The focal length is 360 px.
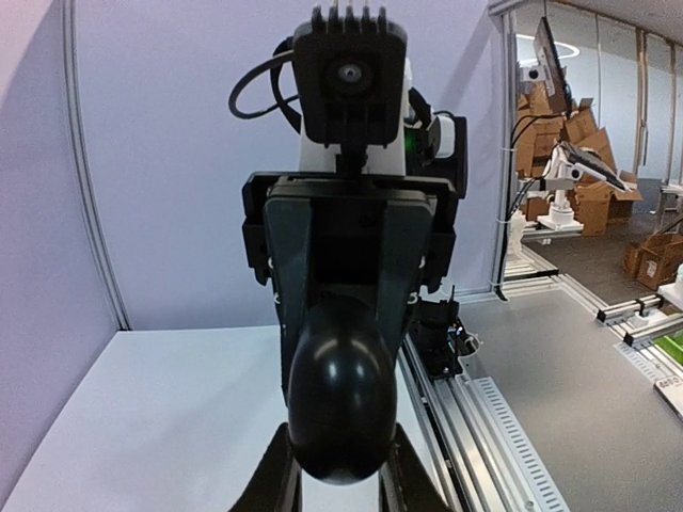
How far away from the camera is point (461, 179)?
1.602 ft

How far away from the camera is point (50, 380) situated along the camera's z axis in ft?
1.81

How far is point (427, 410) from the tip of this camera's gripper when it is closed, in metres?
0.56

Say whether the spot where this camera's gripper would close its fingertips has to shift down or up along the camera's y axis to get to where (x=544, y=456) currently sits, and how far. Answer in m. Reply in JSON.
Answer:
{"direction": "down", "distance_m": 0.263}

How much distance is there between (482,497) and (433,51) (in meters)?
0.84

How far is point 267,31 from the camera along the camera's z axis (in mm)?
669

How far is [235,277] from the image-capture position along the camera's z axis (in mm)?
865

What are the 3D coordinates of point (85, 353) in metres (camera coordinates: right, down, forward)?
(-0.599, 0.245, 0.698)

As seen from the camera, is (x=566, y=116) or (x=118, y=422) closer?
(x=118, y=422)

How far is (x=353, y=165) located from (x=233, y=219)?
27.46 inches

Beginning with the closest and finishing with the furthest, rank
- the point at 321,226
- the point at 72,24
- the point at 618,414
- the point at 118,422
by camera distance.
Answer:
the point at 321,226
the point at 618,414
the point at 118,422
the point at 72,24

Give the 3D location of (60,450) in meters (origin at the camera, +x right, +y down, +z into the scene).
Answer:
(-0.503, 0.362, 0.455)

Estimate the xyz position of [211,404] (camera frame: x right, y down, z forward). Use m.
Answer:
(-0.234, 0.285, 0.605)

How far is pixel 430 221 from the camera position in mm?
142

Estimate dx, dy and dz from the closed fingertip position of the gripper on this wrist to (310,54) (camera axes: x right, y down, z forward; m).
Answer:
(-0.009, -0.113, 0.009)

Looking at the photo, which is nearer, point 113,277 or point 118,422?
point 118,422

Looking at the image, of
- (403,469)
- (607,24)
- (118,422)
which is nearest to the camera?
(403,469)

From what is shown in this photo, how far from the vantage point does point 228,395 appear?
2.070ft

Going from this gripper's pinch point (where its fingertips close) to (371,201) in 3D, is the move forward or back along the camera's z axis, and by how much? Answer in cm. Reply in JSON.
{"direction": "forward", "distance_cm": 5.8}

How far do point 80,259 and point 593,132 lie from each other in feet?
15.63

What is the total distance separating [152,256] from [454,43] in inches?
34.64

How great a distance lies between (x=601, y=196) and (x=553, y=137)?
85.4 cm

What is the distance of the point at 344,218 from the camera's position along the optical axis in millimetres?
156

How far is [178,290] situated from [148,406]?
0.34 meters

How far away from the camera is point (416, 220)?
141mm

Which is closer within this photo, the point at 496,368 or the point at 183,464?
the point at 183,464

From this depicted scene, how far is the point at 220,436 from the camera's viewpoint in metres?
0.53
